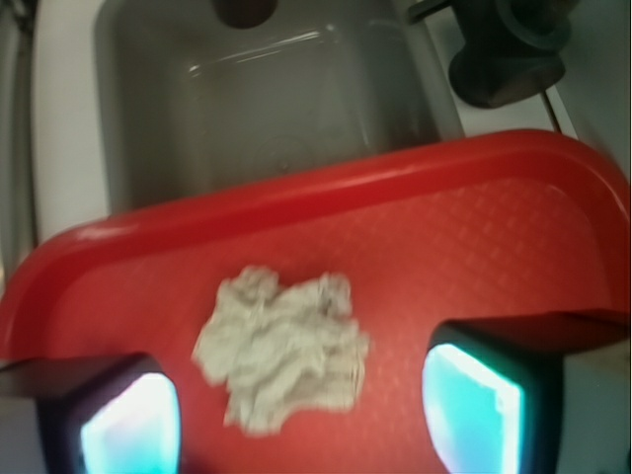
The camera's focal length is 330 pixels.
Relative to the camera, the point at (75, 314) sits at a depth of 6 inches.
Relative to the camera, the point at (278, 251) sits at a depth of 6 inches.
Relative to the camera, the point at (268, 189) sits at a depth of 6 inches.
Relative to the camera, the point at (86, 257) sits at a depth of 6 inches.
Relative to the camera, the point at (574, 286) sits at a depth of 5 inches.
Relative to the camera, the point at (64, 286) sits at a depth of 6 inches.
The distance from the camera to the point at (439, 94) is 6 inches.
A string stretched from the point at (439, 94) to the point at (86, 257) would measure 8 inches.
